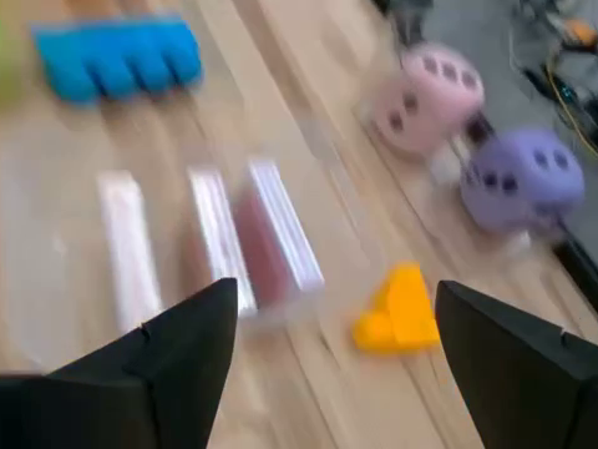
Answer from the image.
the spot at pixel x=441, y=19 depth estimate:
104.0 inches
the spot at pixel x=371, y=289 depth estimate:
13.2 inches
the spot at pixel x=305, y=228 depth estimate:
13.6 inches
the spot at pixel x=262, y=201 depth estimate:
10.1 inches
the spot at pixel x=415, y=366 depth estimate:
12.4 inches
